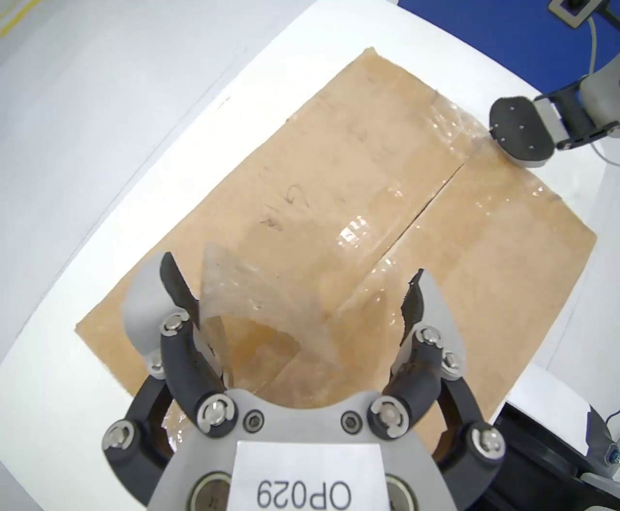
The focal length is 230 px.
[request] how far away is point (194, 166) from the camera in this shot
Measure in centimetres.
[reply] around 33.9 cm
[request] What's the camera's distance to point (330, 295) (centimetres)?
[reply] around 15.1 cm
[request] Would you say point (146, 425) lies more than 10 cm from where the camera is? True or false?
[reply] false
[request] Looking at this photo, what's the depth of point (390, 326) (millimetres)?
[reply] around 147 mm
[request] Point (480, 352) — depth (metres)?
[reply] around 0.143 m
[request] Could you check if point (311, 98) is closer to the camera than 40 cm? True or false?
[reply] true
